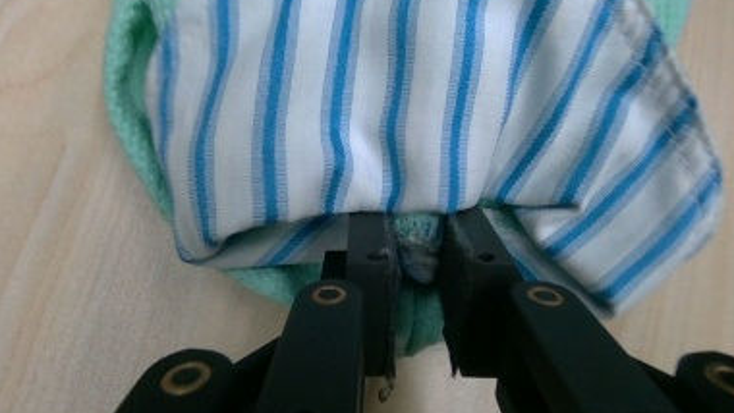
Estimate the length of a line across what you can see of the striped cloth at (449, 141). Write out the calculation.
Real size ≈ 11.6 cm
Edge pixels: (153, 141), (707, 141)
Size in the image = 707 - 153 = 554 px
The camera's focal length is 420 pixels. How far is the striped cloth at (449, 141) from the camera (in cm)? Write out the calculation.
Distance from the camera = focal length × real size / size in the image = 420 × 11.6 / 554 = 8.8 cm
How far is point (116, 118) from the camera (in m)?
0.104
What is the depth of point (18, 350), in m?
0.101
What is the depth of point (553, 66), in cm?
8.8
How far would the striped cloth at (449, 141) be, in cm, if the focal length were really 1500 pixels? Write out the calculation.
Distance from the camera = focal length × real size / size in the image = 1500 × 11.6 / 554 = 31.4 cm
